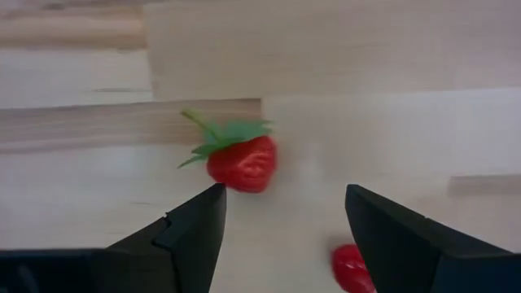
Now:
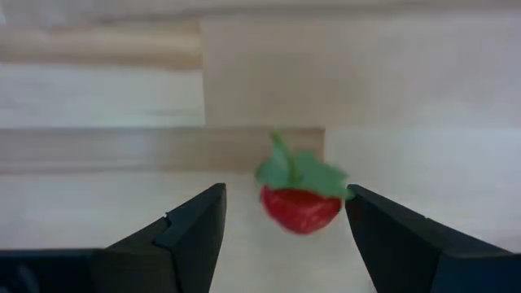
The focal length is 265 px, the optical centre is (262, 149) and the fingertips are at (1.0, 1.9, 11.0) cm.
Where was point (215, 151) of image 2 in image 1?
[164, 125]
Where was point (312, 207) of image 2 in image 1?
[245, 159]
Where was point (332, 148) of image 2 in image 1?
[271, 115]
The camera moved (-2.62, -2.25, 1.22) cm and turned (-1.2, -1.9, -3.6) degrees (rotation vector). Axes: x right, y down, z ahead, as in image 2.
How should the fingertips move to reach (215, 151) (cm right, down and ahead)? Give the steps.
Same point in image 1: (164, 125)
Lens distortion: small
With the camera's turn undone = (164, 125) rotated by (1.2, 1.9, 3.6) degrees = (175, 114)
Parallax in x = 175 - 215 = -40 px
Pixels from centre = 175 - 262 = -87 px
Depth = (focal length · move right - pixels from centre · move ahead) / parallax = (265 · (-2.62) - (-87) · 1.22) / (-40) = (-694.3 - (-106.14)) / (-40) = -588.16 / (-40) = 14.7 cm
Right of the camera = (x - centre x) · depth / focal length = (215 - 262) · 14.7 / 265 = -2.6 cm
Down from the camera = (y - centre y) · depth / focal length = (151 - 149) · 14.7 / 265 = 0.1 cm
Offset = (right, down, depth) - fingertips = (-2.6, 0.1, 14.7) - (1.0, 1.9, 11.0) = (-3.6, -1.8, 3.7) cm
Is that point where the fingertips would close? no
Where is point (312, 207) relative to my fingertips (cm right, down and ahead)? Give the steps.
Same point in image 1: (245, 159)
Lens distortion: small
With the camera's turn undone = (245, 159) rotated by (1.2, 1.9, 3.6) degrees = (253, 153)
Parallax in x = 253 - 312 = -59 px
Pixels from centre = 253 - 262 = -9 px
Depth = (focal length · move right - pixels from centre · move ahead) / parallax = (265 · (-2.62) - (-9) · 1.22) / (-59) = (-694.3 - (-10.98)) / (-59) = -683.32 / (-59) = 11.6 cm
Right of the camera = (x - centre x) · depth / focal length = (312 - 262) · 11.6 / 265 = 2.2 cm
Down from the camera = (y - centre y) · depth / focal length = (207 - 149) · 11.6 / 265 = 2.5 cm
Offset = (right, down, depth) - fingertips = (2.2, 2.5, 11.6) - (1.0, 1.9, 11.0) = (1.2, 0.6, 0.6) cm
Is that point where the fingertips would close? yes
